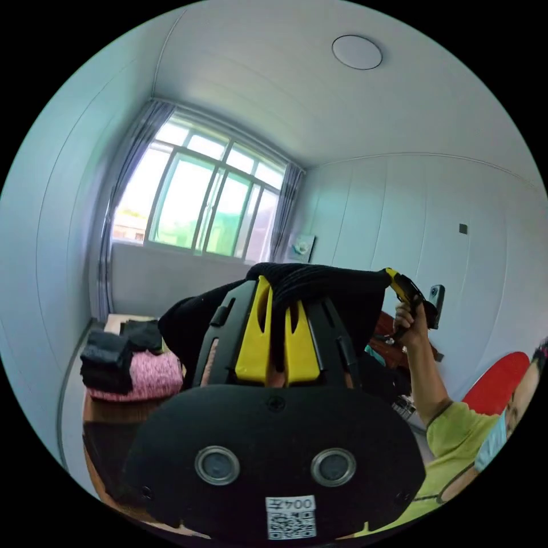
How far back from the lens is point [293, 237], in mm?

3006 mm

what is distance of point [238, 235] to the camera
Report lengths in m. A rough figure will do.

2.67 m

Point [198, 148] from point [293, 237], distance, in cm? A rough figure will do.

228 cm

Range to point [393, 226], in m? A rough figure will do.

1.71 m

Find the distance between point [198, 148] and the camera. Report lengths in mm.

1811 mm

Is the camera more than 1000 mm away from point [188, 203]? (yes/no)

Yes

